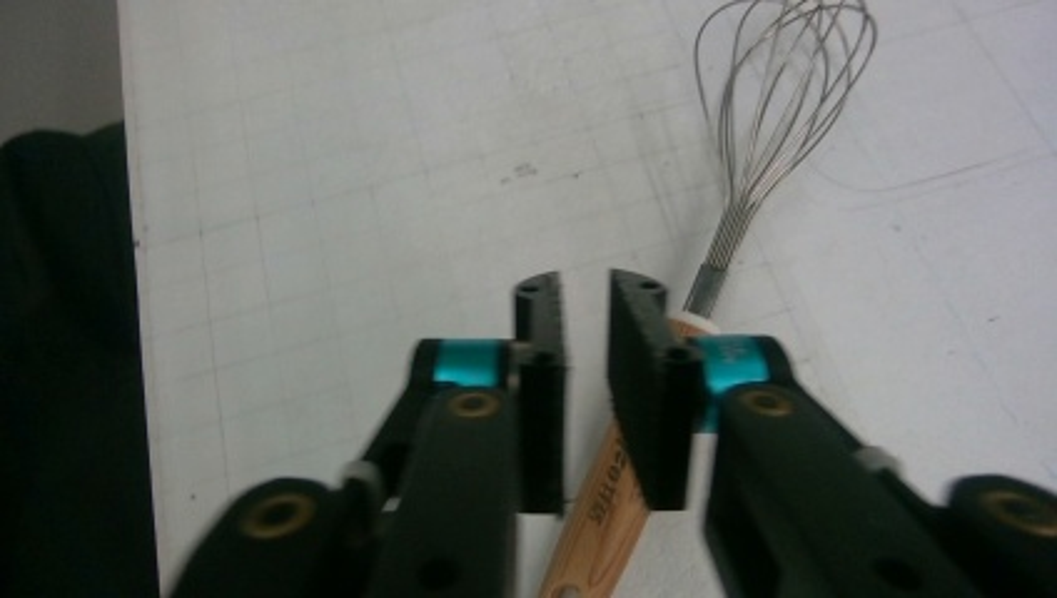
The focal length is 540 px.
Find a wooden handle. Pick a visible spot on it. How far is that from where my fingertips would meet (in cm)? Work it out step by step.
Where the fingertips would meet: at (571, 329), depth ≈ 11.2 cm
Wooden handle: at (612, 512), depth ≈ 16.5 cm
Ahead = object depth - fingertip depth = 16.5 - 11.2 = 5.3 cm
Right of the fingertips ≈ 1.7 cm
Down from the fingertips ≈ 5.9 cm
Total distance = sqrt(ahead^2 + right^2 + down^2) = sqrt(5.3^2 + 1.7^2 + 5.9^2) = 8.1 cm
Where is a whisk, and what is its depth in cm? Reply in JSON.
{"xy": [801, 48], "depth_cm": 23.8}
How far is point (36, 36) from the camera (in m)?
1.007
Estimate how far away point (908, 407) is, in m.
0.191
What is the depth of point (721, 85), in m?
0.233
